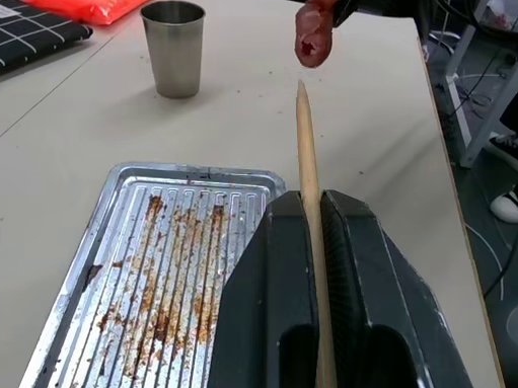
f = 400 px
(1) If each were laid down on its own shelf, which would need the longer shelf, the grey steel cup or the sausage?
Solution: The grey steel cup
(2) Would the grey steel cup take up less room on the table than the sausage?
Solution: No
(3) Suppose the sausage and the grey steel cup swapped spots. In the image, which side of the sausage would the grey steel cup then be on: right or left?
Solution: Right
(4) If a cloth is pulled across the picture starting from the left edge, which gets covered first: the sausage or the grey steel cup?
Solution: The grey steel cup
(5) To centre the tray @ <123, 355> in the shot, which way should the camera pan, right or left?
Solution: Left
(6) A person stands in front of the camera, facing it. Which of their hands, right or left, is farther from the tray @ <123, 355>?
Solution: Left
